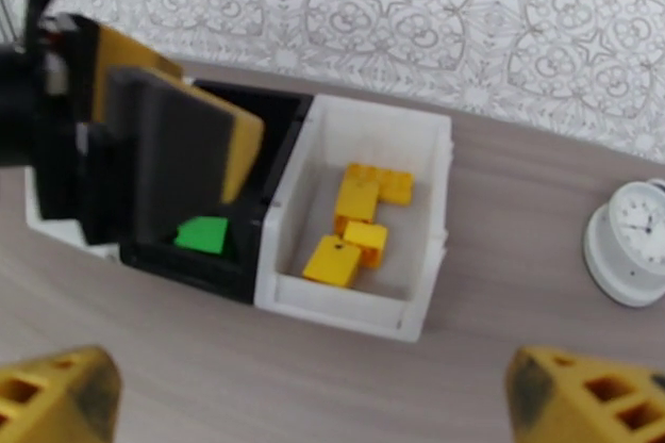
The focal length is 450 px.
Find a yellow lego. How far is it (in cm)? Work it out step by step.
Pixel: (334, 263)
Edge pixels: (313, 254), (357, 269)
Size in the image = sqrt((357 - 313)^2 + (269 - 254)^2) = 46 px
True size ≈ 3.4 cm
Depth = focal length * true size / size in the image = 450 * 3.4 / 46 = 33.3 cm
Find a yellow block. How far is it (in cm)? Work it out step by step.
Pixel: (358, 195)
Edge pixels: (336, 205), (375, 211)
Size in the image = sqrt((375 - 336)^2 + (211 - 205)^2) = 39 px
True size ≈ 3.2 cm
Depth = focal length * true size / size in the image = 450 * 3.2 / 39 = 36.9 cm
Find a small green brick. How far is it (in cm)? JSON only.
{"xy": [201, 233], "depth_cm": 34.5}
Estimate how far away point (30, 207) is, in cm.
35.0
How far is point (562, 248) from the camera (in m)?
0.361
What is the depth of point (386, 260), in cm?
36.3
